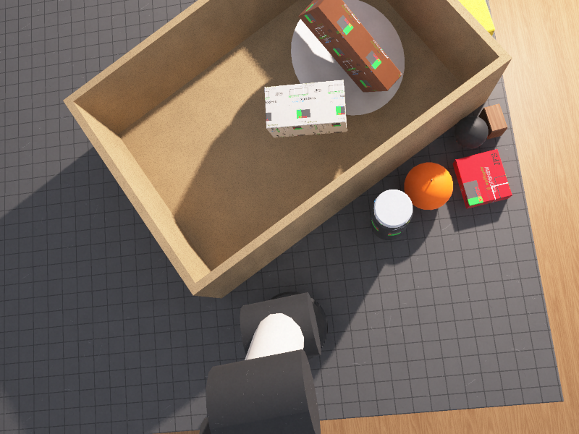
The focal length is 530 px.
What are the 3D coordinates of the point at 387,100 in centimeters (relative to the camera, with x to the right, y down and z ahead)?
(17.7, -21.0, 95.1)

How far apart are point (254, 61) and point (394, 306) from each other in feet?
1.755

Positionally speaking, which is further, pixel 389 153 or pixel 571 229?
pixel 571 229

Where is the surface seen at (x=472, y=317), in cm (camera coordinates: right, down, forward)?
(31.2, 17.2, 90.0)

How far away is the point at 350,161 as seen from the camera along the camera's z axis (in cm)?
97.2

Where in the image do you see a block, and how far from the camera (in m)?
(493, 121), 0.910 m

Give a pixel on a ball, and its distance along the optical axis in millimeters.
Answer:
[470, 132], 900 millimeters

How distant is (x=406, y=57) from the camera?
99.4cm

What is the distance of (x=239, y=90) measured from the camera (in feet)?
3.365

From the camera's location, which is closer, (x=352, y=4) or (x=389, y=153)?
(x=389, y=153)

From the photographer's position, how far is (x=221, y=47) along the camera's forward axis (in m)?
1.015

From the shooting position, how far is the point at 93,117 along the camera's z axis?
94.2 centimetres

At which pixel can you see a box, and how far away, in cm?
(482, 179), 91.1 cm

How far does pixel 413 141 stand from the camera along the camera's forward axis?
2.812 feet

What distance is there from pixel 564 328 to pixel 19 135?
1581 mm

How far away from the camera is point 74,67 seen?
1.085m

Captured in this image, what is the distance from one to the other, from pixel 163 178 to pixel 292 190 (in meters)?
0.252

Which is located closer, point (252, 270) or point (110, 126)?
point (252, 270)

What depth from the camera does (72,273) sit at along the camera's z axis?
100.7 cm

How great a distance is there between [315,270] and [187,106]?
406mm
